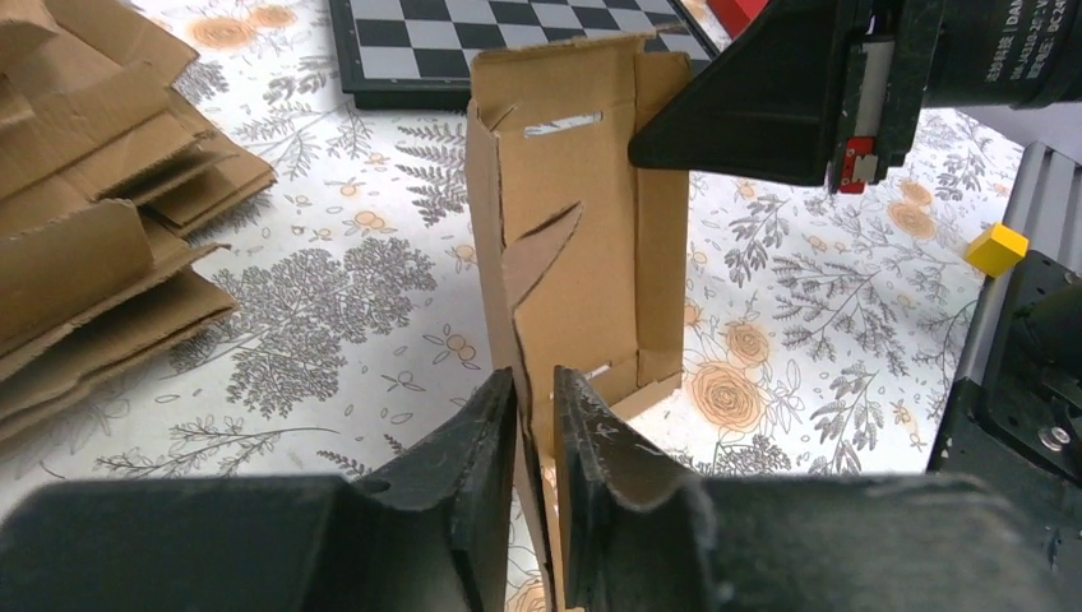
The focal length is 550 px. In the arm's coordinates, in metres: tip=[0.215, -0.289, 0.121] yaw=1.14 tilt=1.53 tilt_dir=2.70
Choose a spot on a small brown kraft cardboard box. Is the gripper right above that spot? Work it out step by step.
Small brown kraft cardboard box: pixel (579, 217)
Going straight down, the gripper lands at: (484, 508)
Error right in the picture ≈ 0.022 m
Error up in the picture ≈ 0.093 m
Picture right, in the arm's axes = (cos(yaw), sin(yaw)) = (cos(1.14), sin(1.14)) = (0.418, 0.909)
Picture up, in the arm's axes = (-sin(yaw), cos(yaw)) = (-0.909, 0.418)
Move = error right · picture right + error up · picture up = 0.022 · (0.418, 0.909) + 0.093 · (-0.909, 0.418) = (-0.075, 0.059) m
Goal = tip + move = (0.215, -0.289) + (-0.075, 0.059) = (0.140, -0.230) m
Distance to move = √((-0.075)² + 0.059²) = 0.095 m
Lined up (within 0.02 m)? 0.095 ≥ 0.02, so no
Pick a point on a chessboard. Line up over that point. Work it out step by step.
Chessboard: pixel (407, 41)
Going straight down, the gripper lands at: (484, 508)
Error right in the picture ≈ -0.079 m
Error up in the picture ≈ 0.309 m
Picture right, in the arm's axes = (cos(yaw), sin(yaw)) = (cos(1.14), sin(1.14)) = (0.418, 0.909)
Picture up, in the arm's axes = (-sin(yaw), cos(yaw)) = (-0.909, 0.418)
Move = error right · picture right + error up · picture up = -0.079 · (0.418, 0.909) + 0.309 · (-0.909, 0.418) = (-0.314, 0.057) m
Goal = tip + move = (0.215, -0.289) + (-0.314, 0.057) = (-0.099, -0.232) m
Distance to move = √((-0.314)² + 0.057²) = 0.319 m
Lined up before moving (within 0.02 m)? 0.319 ≥ 0.02, so no
